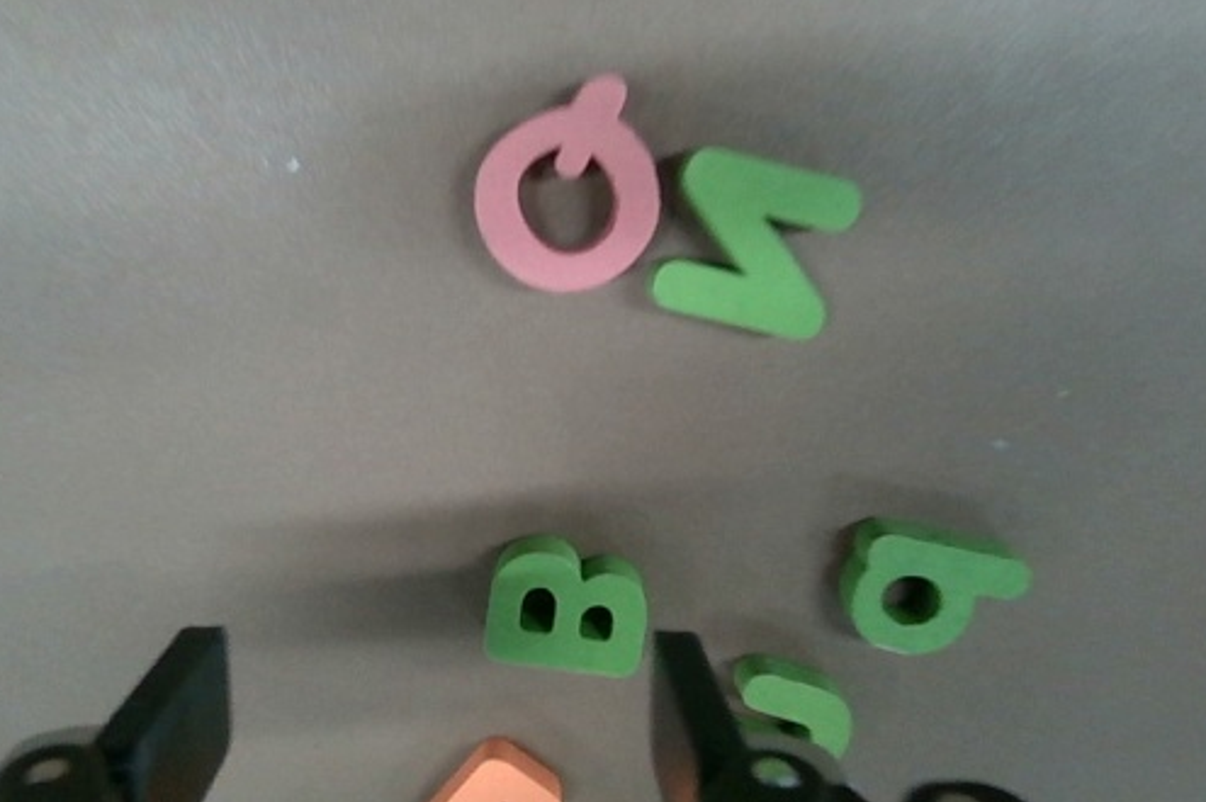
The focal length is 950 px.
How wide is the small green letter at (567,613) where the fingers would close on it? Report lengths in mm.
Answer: 31 mm
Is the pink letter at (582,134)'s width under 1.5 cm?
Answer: nope
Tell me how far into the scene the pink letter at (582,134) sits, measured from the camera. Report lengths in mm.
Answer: 165 mm
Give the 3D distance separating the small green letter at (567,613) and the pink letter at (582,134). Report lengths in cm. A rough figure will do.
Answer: 9 cm
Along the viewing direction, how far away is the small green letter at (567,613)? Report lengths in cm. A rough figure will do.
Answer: 18 cm
